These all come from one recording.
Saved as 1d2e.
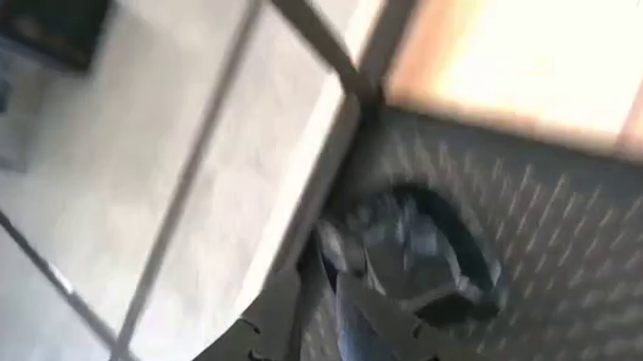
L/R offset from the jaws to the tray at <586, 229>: 13.7 cm right.
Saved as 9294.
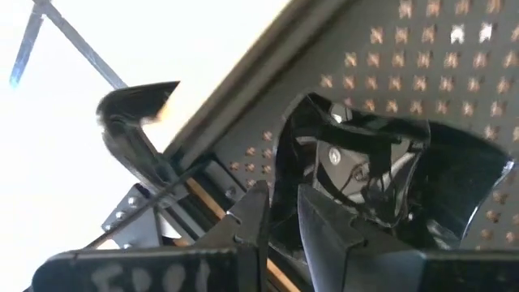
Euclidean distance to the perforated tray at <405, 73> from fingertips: 8.5 cm.
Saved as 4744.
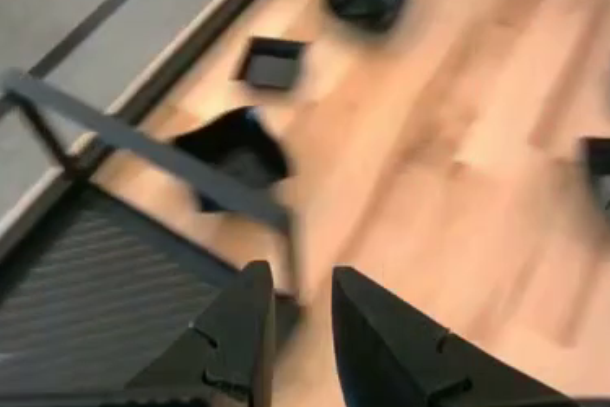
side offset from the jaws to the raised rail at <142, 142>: 7.7 cm left.
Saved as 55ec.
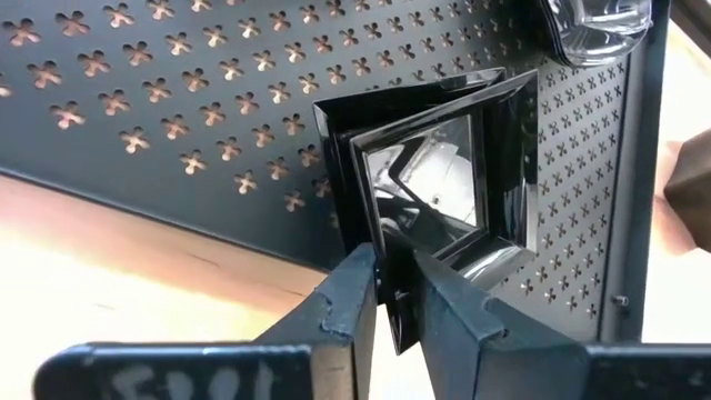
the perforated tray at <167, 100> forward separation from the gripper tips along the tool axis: 1.1 cm.
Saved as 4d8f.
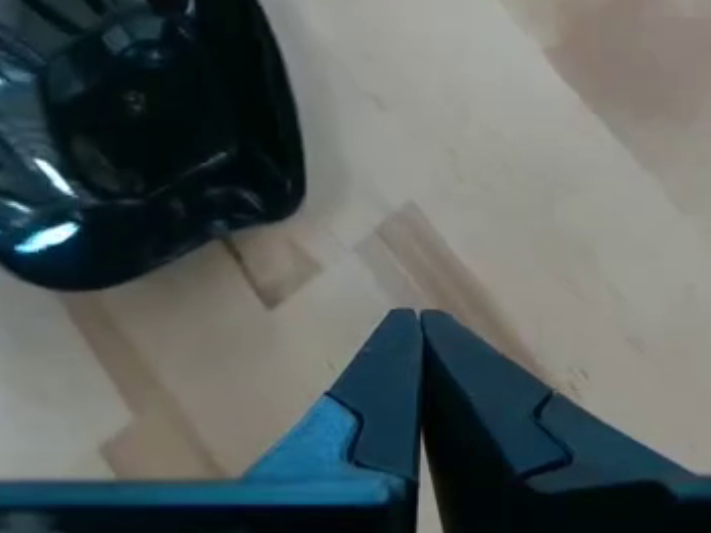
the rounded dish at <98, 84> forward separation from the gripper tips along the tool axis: 5.0 cm.
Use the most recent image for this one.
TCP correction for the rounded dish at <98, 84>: 6.9 cm left; 3.5 cm up.
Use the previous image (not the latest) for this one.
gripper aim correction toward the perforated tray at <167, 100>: 6.6 cm left; 4.8 cm up.
